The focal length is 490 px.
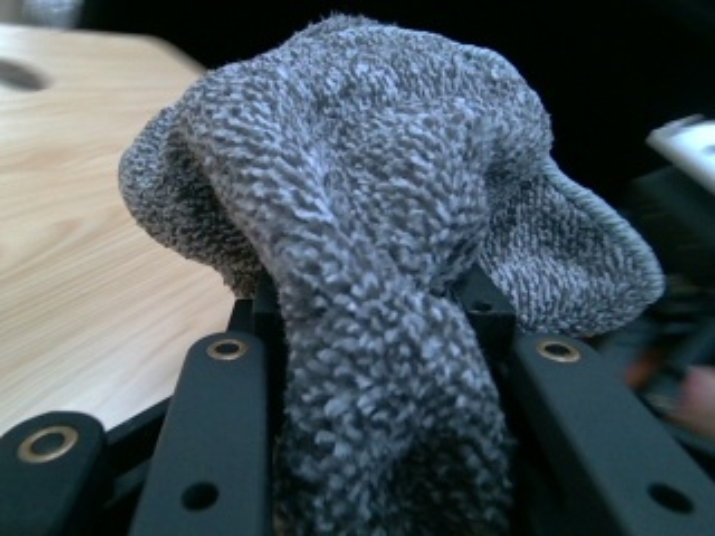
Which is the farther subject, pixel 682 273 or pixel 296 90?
pixel 682 273

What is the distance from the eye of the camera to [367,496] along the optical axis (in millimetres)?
68

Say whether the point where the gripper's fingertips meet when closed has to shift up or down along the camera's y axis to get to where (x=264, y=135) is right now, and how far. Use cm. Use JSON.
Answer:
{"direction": "up", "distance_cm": 2.4}

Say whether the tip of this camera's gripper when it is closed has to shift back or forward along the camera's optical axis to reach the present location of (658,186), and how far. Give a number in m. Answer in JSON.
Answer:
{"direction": "forward", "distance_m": 0.094}

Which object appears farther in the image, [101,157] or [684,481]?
[101,157]

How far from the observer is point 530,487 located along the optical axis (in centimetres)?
6.9

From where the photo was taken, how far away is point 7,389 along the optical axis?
0.180 m

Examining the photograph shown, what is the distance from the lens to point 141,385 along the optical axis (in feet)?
0.706

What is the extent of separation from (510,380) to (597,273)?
44 mm

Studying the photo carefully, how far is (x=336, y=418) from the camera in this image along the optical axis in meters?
0.067

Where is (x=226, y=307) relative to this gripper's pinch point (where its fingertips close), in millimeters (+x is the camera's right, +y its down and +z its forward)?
(-78, 22, 175)

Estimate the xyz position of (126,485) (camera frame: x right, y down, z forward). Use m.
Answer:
(-0.032, 0.030, 0.063)

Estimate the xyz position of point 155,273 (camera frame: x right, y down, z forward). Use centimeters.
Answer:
(-11.9, 0.3, 27.4)

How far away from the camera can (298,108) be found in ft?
0.281

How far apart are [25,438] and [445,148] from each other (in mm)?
77

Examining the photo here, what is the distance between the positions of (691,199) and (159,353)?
240 mm

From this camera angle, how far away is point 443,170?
0.280 ft

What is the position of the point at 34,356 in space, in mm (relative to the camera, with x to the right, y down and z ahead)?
(-139, 38, 196)

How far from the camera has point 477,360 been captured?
0.076 metres

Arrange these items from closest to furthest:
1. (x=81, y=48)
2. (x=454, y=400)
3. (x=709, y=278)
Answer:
(x=454, y=400), (x=709, y=278), (x=81, y=48)

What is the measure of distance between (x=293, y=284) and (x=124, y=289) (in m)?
0.217

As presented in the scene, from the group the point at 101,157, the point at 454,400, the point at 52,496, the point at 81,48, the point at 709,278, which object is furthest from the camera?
the point at 81,48

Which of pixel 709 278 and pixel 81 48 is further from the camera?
pixel 81 48

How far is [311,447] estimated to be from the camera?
67 millimetres

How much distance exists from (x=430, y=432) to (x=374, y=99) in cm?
5.9

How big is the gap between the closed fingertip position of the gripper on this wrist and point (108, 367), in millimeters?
158

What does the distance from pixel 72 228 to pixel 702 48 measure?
102.9 cm
